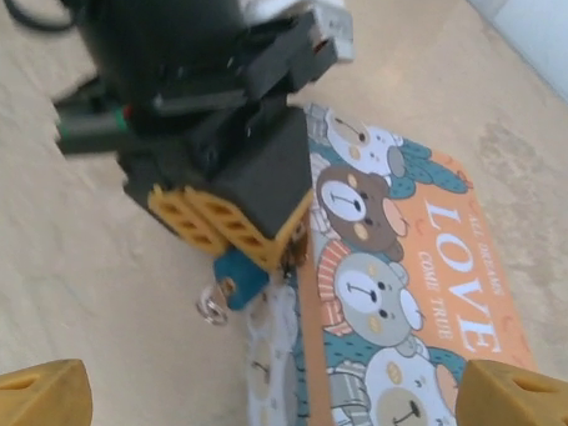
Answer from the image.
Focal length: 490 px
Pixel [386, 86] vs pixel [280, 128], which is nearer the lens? pixel [280, 128]
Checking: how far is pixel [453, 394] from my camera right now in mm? 216
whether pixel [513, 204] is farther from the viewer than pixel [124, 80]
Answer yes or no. Yes.
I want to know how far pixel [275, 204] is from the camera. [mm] 186
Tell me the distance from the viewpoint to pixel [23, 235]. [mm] 266
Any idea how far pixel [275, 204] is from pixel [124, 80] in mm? 69
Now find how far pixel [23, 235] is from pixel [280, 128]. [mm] 168
